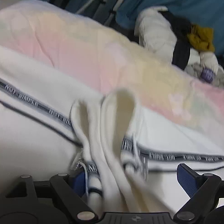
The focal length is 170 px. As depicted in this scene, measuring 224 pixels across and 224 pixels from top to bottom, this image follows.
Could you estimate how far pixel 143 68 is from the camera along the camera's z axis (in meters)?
0.389

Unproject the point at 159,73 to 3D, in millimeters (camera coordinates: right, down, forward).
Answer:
(119, -99, 421)

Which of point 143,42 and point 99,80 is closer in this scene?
point 99,80

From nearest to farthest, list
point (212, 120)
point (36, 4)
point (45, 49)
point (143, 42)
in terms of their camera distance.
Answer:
1. point (45, 49)
2. point (36, 4)
3. point (212, 120)
4. point (143, 42)

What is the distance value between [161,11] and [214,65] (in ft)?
2.014

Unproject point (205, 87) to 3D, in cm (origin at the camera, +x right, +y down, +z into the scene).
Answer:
(31.4, -9.0, 52.6)

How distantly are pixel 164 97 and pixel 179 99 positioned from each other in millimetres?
55

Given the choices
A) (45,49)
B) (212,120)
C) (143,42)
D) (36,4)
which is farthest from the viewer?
(143,42)

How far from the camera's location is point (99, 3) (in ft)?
4.053

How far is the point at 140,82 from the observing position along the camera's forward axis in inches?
14.21

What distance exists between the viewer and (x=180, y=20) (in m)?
1.118

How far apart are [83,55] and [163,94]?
0.652ft

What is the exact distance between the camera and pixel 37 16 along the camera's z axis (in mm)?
315

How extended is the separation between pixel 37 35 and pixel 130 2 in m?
1.264

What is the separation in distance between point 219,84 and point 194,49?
31.8cm

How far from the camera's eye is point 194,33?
1.071 metres

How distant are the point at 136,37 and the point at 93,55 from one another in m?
0.880

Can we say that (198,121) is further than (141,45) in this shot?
No

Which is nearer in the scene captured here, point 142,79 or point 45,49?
point 45,49

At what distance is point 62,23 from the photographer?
33.4cm

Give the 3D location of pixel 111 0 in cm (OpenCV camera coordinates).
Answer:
(-3.5, -90.1, 118.7)

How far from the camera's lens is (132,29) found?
4.109ft

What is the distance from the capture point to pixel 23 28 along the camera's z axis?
279 millimetres
